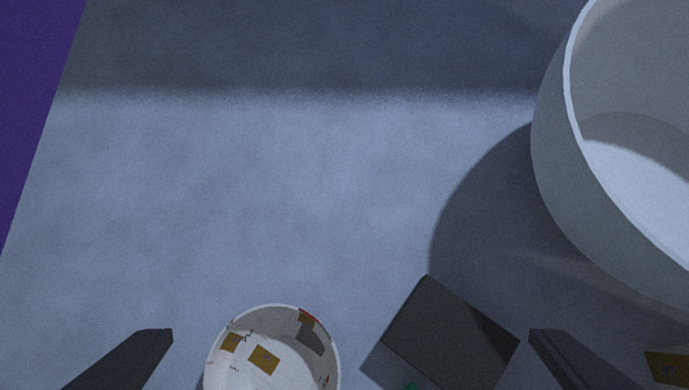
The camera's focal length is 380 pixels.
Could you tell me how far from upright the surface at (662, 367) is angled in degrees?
~0°

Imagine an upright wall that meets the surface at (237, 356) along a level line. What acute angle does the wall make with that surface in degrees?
~48°

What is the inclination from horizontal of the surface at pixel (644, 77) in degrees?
~56°

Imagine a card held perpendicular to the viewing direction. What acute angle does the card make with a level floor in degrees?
~19°

